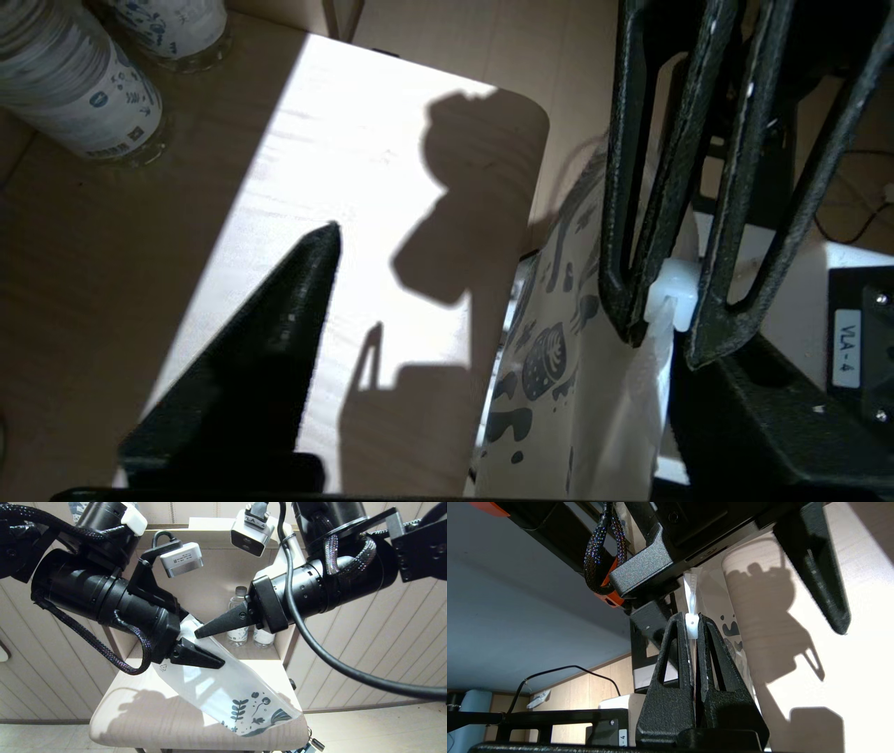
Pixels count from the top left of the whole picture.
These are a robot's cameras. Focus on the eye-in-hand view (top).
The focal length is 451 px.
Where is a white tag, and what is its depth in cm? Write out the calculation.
Position in the image: (847, 349)
Edges: (845, 388), (848, 308)
Span in the image = √((848 − 845)² + (388 − 308)²) = 80 px
Actual span ≈ 4.0 cm
Depth = focal length × actual span ÷ span in the image = 451 × 4.0 ÷ 80 = 22.6 cm
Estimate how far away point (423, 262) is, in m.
0.32
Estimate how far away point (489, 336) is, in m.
0.31
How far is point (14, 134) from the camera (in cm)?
30.2
